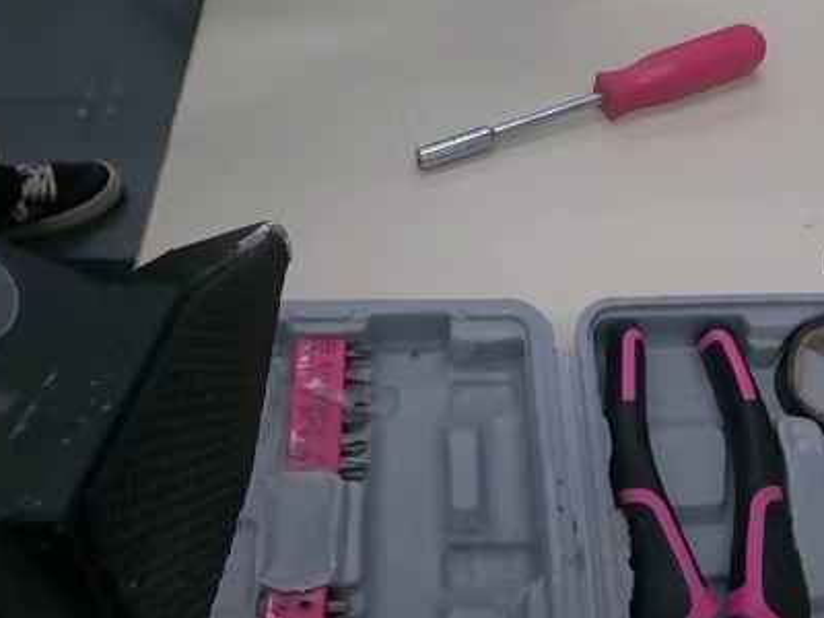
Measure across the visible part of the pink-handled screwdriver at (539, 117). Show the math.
Real span ~ 16.8 cm
Endpoints: (417, 158), (765, 42)
Span in the image = sqrt((765 - 417)**2 + (158 - 42)**2) = 367 px
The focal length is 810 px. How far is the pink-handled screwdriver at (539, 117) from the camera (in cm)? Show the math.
Depth = focal length * real span / span in the image = 810 * 16.8 / 367 = 37.1 cm
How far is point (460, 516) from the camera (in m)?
0.238
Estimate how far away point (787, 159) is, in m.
0.347
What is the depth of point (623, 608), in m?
0.219
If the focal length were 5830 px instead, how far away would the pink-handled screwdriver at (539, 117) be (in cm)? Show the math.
Depth = focal length * real span / span in the image = 5830 * 16.8 / 367 = 266.9 cm
